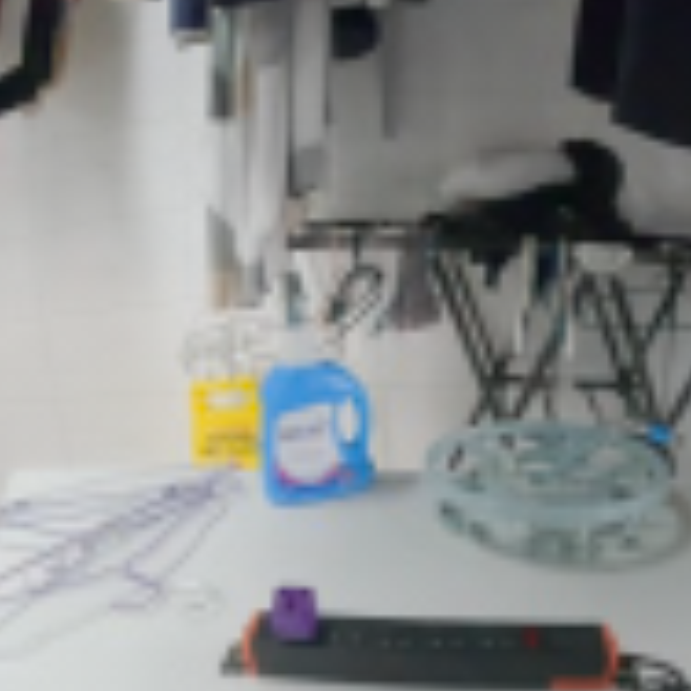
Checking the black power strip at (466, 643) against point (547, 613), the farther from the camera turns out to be point (547, 613).
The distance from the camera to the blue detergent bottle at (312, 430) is 83.6 cm.
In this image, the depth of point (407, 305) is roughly 165.2 cm.
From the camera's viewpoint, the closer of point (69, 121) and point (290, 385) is point (290, 385).
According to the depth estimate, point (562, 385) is 182.6 cm from the camera.
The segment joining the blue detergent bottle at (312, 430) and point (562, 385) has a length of 120.0 cm.
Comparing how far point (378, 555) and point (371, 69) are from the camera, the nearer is point (378, 555).
